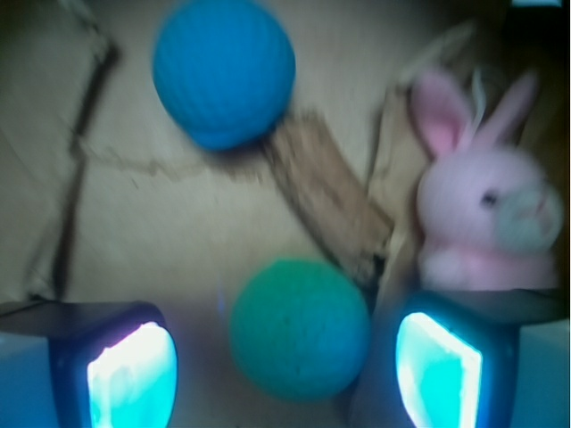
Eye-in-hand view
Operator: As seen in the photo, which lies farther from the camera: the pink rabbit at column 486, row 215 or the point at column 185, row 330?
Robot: point at column 185, row 330
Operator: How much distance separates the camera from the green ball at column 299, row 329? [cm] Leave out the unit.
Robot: 7.0
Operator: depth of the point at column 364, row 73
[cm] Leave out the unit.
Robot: 10.1
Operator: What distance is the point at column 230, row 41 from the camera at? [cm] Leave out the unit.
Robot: 6.7
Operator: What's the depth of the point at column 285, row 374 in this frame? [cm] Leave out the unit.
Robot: 6.9
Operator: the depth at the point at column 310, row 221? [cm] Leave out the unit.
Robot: 9.2
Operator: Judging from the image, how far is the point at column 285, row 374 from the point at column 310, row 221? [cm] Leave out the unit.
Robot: 4.4
